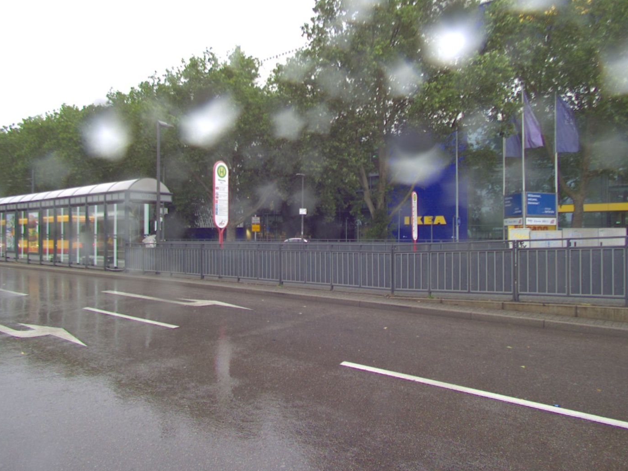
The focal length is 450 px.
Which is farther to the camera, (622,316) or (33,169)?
(33,169)

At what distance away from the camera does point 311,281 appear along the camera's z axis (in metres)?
9.77

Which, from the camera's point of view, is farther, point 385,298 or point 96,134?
point 96,134

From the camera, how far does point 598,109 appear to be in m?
29.7

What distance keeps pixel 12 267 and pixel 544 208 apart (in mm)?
30801

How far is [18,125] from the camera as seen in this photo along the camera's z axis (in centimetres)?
6351

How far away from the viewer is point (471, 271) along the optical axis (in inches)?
309

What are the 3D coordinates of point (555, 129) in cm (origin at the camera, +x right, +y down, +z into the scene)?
(1626, -701, 3154)

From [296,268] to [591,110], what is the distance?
32883 millimetres

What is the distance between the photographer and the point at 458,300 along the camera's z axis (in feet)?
25.5

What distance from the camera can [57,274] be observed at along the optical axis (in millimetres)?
15868

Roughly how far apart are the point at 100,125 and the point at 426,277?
53782 mm

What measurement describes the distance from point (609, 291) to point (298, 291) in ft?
17.9

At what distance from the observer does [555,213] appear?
3147 centimetres

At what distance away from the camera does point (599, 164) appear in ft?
101

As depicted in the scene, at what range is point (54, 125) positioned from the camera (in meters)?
56.8

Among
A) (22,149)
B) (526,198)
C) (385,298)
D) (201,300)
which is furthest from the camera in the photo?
(22,149)

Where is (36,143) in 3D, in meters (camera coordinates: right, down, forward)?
(-35.24, -11.35, 55.11)

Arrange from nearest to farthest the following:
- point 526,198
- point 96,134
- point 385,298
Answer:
point 385,298 → point 526,198 → point 96,134

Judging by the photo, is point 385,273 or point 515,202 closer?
point 385,273

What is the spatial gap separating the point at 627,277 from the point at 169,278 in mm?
10501

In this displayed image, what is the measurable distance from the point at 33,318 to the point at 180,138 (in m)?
24.5

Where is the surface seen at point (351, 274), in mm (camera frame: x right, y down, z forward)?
(739, 769, 9246)
